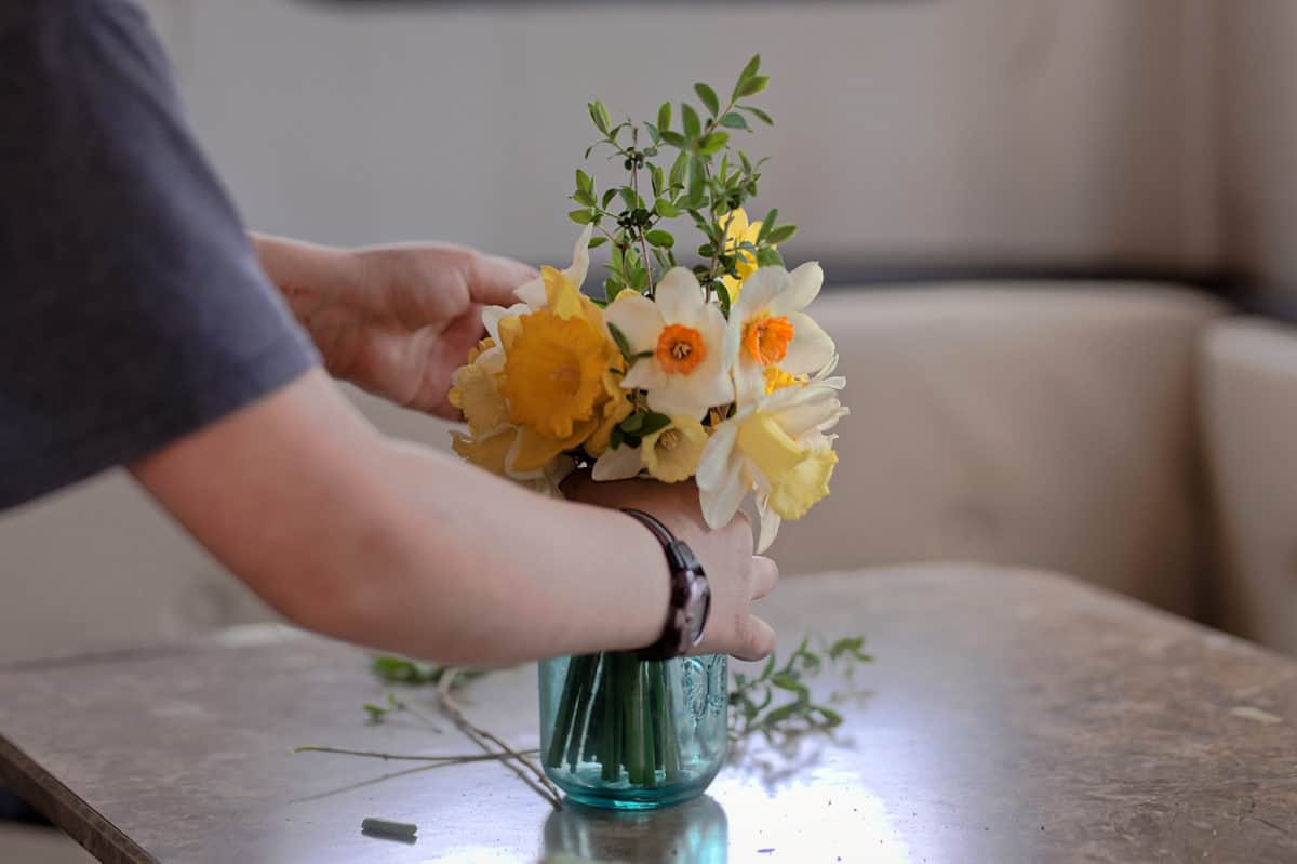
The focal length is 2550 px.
Compared with the wristwatch, is point 1111,689 closer to the camera? Write 1 for yes and 0 for no.
0
Compared with point 166,437, is the ribbed glass jar closer to the camera? Write 1 for yes and 0 for no.
0
Compared with the flower bouquet, is point 1154,710 closer to the camera? Write 1 for yes and 0 for no.
0
I need to know: is point 653,641 over 2 m from the camera? Write 1 for yes and 0 for no.
0
